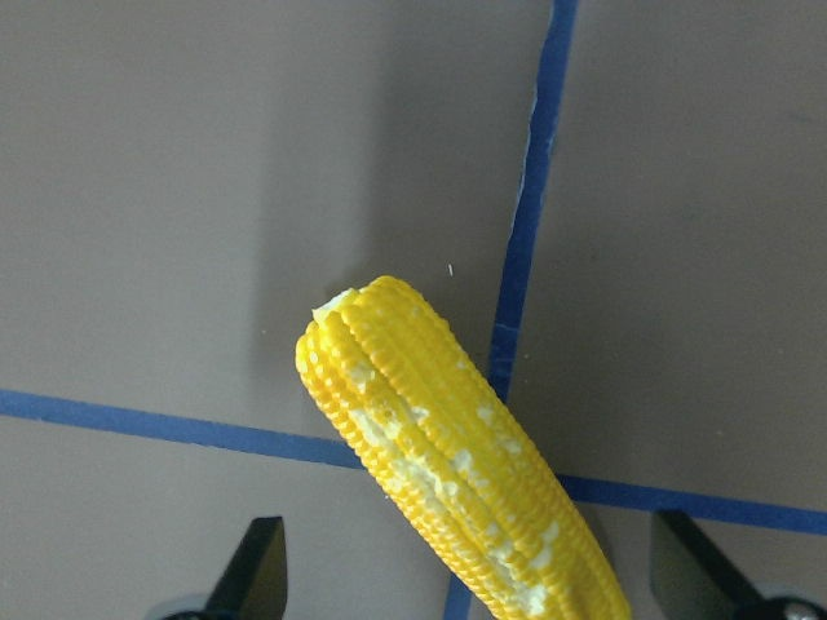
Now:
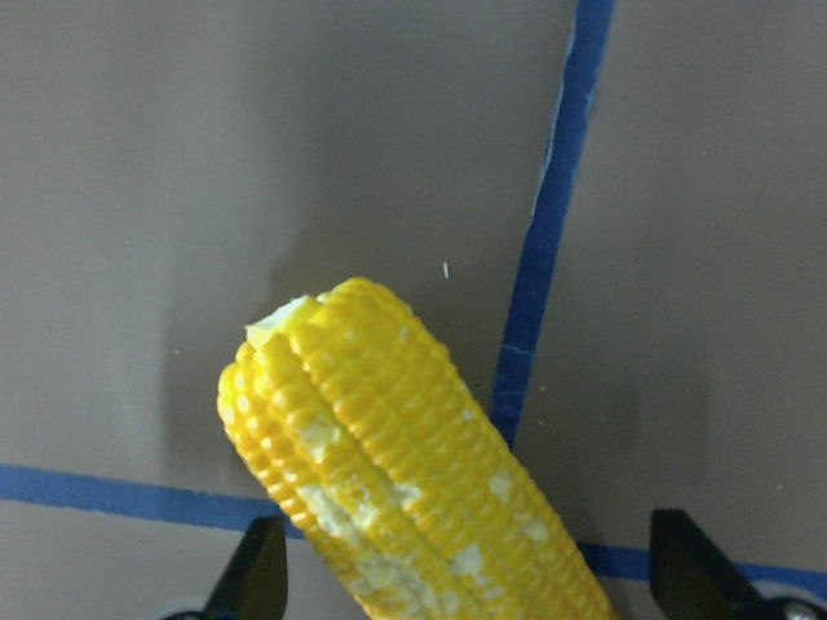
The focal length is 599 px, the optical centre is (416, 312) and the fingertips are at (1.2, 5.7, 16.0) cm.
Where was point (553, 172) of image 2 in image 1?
[526, 196]
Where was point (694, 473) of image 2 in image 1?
[650, 420]
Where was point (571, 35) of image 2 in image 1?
[534, 98]
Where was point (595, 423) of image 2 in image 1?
[568, 382]
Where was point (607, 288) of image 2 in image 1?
[572, 280]
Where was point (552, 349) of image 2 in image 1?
[532, 326]
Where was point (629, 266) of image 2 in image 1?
[588, 264]
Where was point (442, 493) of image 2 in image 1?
[443, 414]
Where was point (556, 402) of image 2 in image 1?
[537, 366]
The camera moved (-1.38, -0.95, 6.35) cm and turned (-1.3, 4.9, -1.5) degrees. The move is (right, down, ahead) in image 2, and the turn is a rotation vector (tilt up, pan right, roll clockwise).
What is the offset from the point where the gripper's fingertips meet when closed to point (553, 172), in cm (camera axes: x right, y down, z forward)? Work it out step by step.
In image 1: (526, 196)
Lens distortion: small
Corrected for the turn = (526, 196) rotated by (1.3, -4.9, 1.5) degrees = (477, 186)
Parallax in x = 477 - 553 = -76 px
Pixels from centre = 477 - 416 = 61 px
Depth = (focal length × move right - pixels from centre × move ahead) / parallax = (599 × (-1.38) - 61 × 6.35) / (-76) = (-826.62 - 387.35) / (-76) = -1213.97 / (-76) = 16.0 cm
Right of the camera = (x - centre x) × depth / focal length = (553 - 416) × 16.0 / 599 = 3.7 cm
Down from the camera = (y - centre y) × depth / focal length = (172 - 312) × 16.0 / 599 = -3.7 cm
From the fingertips = (right, down, depth) - fingertips = (3.7, -3.7, 16.0) - (1.2, 5.7, 16.0) = (2.5, -9.4, 0.0) cm
Between the fingers? no
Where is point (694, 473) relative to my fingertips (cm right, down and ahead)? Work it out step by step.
In image 1: (650, 420)
Lens distortion: small
Corrected for the turn = (650, 420) rotated by (1.3, -4.9, 1.5) degrees = (589, 408)
Parallax in x = 589 - 694 = -105 px
Pixels from centre = 589 - 416 = 173 px
Depth = (focal length × move right - pixels from centre × move ahead) / parallax = (599 × (-1.38) - 173 × 6.35) / (-105) = (-826.62 - 1098.55) / (-105) = -1925.17 / (-105) = 18.3 cm
Right of the camera = (x - centre x) × depth / focal length = (694 - 416) × 18.3 / 599 = 8.5 cm
Down from the camera = (y - centre y) × depth / focal length = (473 - 312) × 18.3 / 599 = 4.9 cm
From the fingertips = (right, down, depth) - fingertips = (8.5, 4.9, 18.3) - (1.2, 5.7, 16.0) = (7.3, -0.8, 2.3) cm
Between the fingers? no
